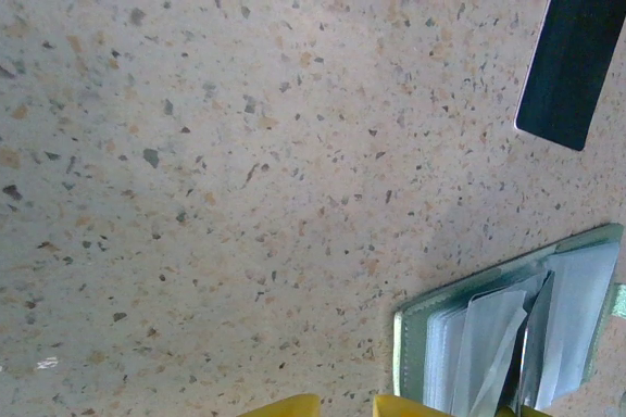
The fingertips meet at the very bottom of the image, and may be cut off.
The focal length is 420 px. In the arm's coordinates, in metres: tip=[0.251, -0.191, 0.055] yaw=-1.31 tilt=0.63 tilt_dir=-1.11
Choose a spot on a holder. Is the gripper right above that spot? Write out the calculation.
Holder: pixel (411, 348)
Where the gripper would land: (259, 330)
Gap right in the image ≈ 0.056 m
Gap up in the image ≈ -0.022 m
Image right, in the arm's axes = (cos(yaw), sin(yaw)) = (cos(-1.31), sin(-1.31)) = (0.258, -0.966)
Image up, in the arm's axes = (-sin(yaw), cos(yaw)) = (0.966, 0.258)
Move = gap right × image right + gap up × image up = 0.056 × (0.258, -0.966) + (-0.022) × (0.966, 0.258) = (-0.007, -0.060) m
New position = tip + move = (0.251, -0.191) + (-0.007, -0.060) = (0.244, -0.251) m
Length of the move = √((-0.007)² + (-0.060)²) = 0.060 m
Lined up (within 0.02 m)? 0.060 ≥ 0.02, so no
